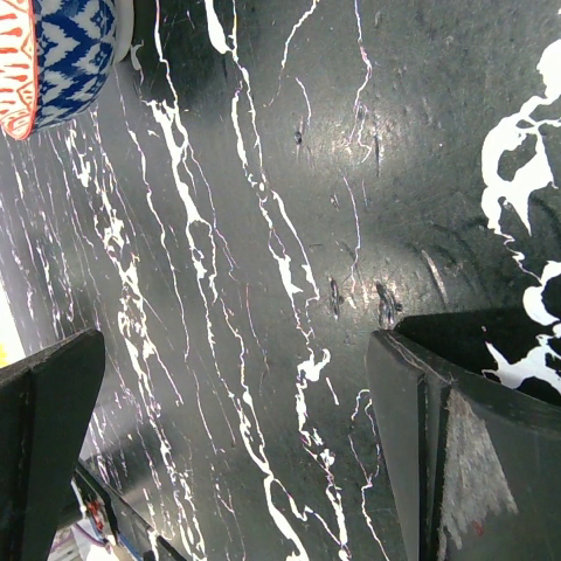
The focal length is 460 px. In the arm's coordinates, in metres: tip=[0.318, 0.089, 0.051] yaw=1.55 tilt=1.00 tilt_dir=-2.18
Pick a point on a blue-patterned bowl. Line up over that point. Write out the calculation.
Blue-patterned bowl: at (42, 53)
Spot straight below the gripper: (318, 305)
Error right in the picture ≈ -0.093 m
Error up in the picture ≈ 0.087 m
Picture right, in the arm's axes = (cos(yaw), sin(yaw)) = (cos(1.55), sin(1.55)) = (0.021, 1.000)
Picture up, in the arm's axes = (-sin(yaw), cos(yaw)) = (-1.000, 0.021)
Move = error right × picture right + error up × picture up = -0.093 × (0.021, 1.000) + 0.087 × (-1.000, 0.021) = (-0.089, -0.091) m
New position = tip + move = (0.318, 0.089) + (-0.089, -0.091) = (0.229, -0.002) m
Distance to move = √((-0.089)² + (-0.091)²) = 0.127 m
Already lined up (within 0.02 m)? 0.127 ≥ 0.02, so no
